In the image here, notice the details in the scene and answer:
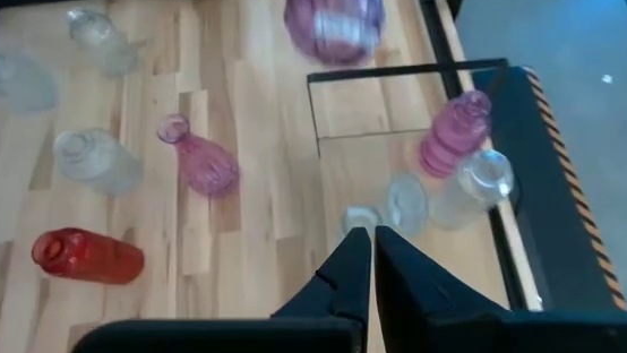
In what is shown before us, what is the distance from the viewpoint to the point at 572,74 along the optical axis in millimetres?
1495

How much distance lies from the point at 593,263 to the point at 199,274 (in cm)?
133.9

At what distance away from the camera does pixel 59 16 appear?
654 mm

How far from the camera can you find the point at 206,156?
46.2 centimetres

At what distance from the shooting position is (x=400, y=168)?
464 millimetres

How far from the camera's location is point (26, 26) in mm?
650

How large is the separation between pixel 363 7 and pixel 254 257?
359 millimetres

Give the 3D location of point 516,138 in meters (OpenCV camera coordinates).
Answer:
(0.796, -0.149, 1.387)

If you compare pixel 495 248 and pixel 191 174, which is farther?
pixel 191 174

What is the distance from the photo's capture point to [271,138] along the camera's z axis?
542 mm

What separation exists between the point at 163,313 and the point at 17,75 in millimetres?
393

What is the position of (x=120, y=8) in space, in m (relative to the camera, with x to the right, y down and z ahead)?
(-0.332, -0.290, 0.652)

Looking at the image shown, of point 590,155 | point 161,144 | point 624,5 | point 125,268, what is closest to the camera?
point 125,268

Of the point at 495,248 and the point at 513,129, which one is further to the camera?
the point at 513,129

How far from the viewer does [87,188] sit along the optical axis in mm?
535

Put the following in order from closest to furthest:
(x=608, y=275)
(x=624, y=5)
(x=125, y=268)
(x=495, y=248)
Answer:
(x=495, y=248), (x=125, y=268), (x=608, y=275), (x=624, y=5)

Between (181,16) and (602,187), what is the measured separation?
1.509 metres

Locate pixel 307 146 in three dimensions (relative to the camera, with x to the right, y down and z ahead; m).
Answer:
(-0.008, -0.043, 0.533)

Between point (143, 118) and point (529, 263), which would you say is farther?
point (143, 118)

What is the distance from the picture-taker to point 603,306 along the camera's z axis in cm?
115.2

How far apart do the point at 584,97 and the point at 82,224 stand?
176.0cm

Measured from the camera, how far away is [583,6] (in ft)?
5.314

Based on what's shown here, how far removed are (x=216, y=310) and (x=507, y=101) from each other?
4.688 feet
